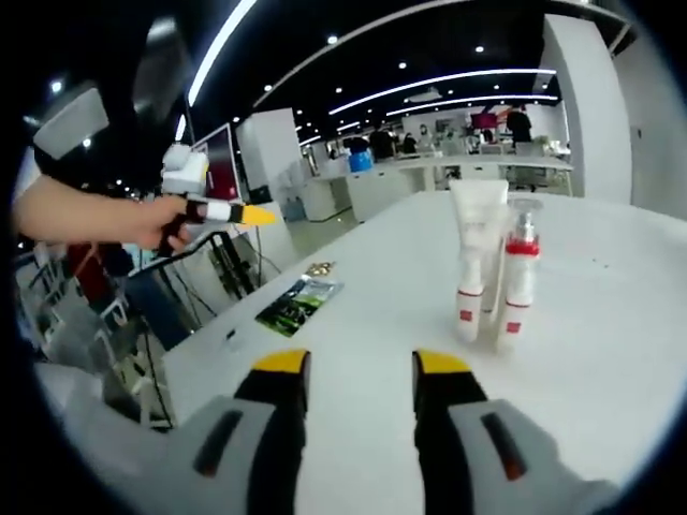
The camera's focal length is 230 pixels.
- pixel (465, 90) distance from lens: 163.1 in
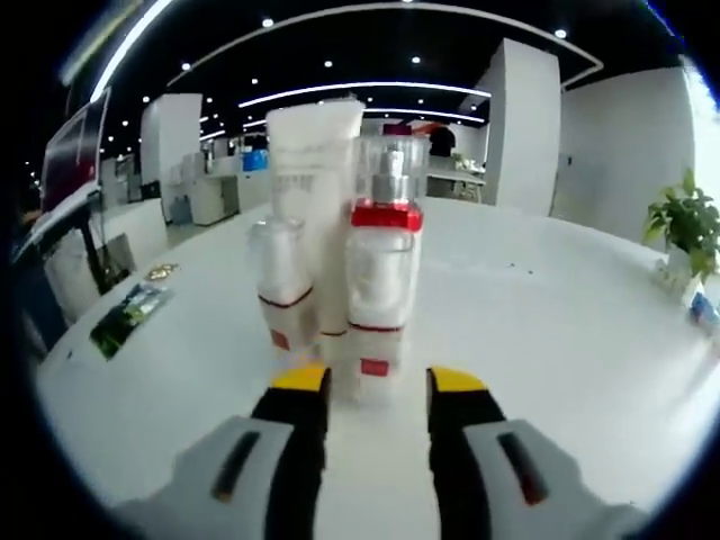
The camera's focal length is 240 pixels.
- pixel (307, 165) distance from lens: 4.6 in
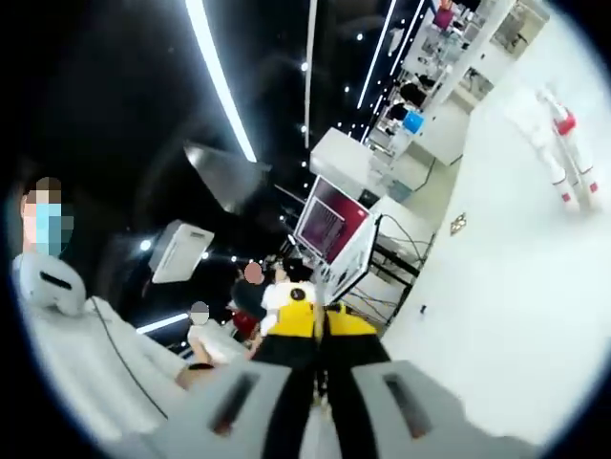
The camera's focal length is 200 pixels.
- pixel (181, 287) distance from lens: 119.8 in
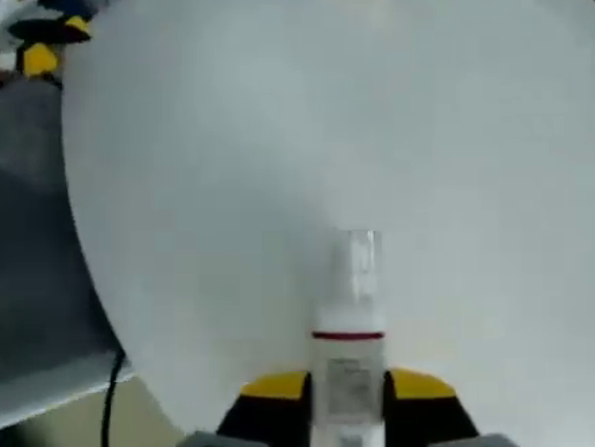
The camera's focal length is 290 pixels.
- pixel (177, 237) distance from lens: 6.7 in
